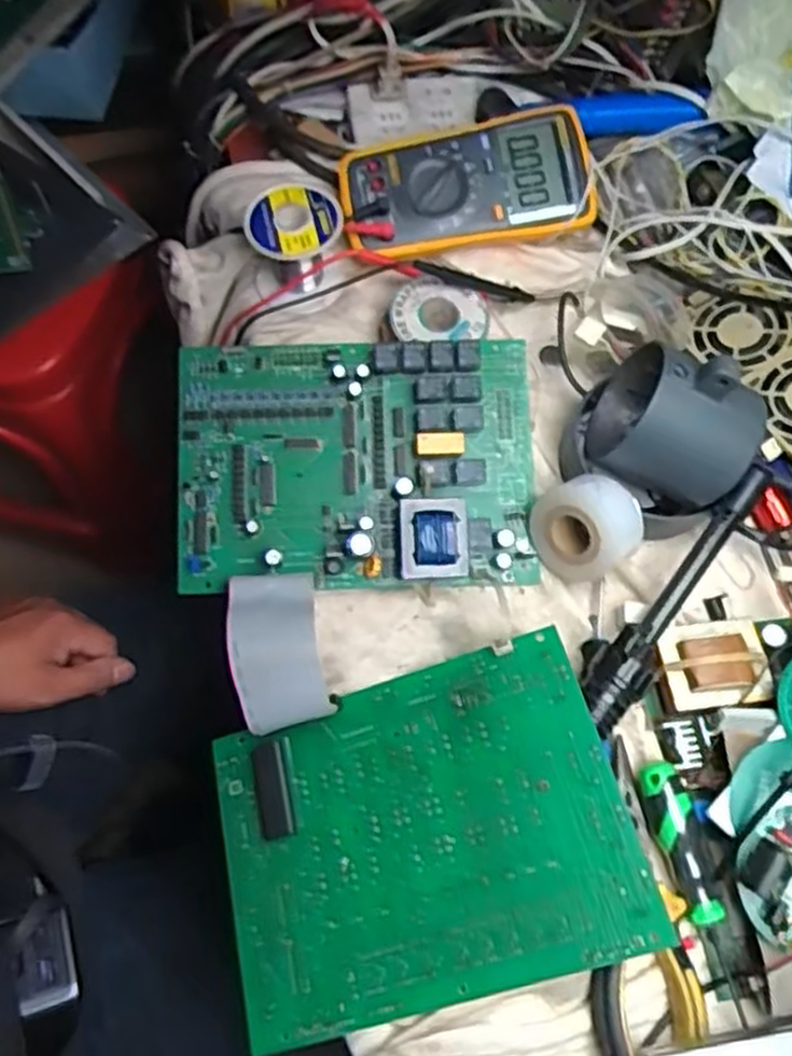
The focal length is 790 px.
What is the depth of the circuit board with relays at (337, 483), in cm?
49.7
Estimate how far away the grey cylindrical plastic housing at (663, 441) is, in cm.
48.2
